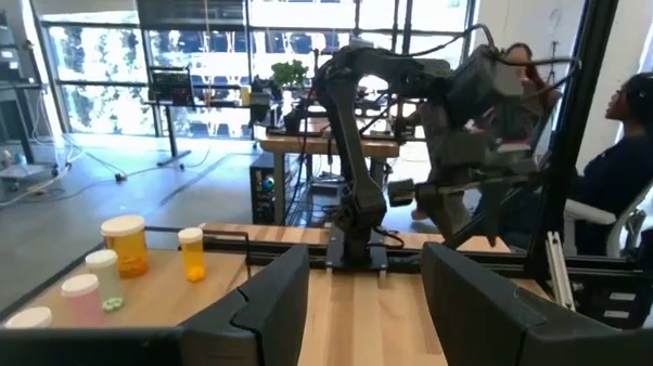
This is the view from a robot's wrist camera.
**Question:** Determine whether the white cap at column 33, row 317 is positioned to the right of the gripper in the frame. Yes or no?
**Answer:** No.

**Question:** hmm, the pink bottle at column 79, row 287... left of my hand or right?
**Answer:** Left.

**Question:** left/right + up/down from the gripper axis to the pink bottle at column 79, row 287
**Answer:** Left: 23.4 centimeters, down: 12.4 centimeters.

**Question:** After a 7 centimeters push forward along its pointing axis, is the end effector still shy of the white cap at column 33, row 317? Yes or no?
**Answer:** Yes.

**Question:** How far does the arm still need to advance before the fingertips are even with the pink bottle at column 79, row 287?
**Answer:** 16.4 centimeters.

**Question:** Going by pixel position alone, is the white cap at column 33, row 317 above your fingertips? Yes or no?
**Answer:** No.

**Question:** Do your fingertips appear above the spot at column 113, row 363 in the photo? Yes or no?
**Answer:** Yes.

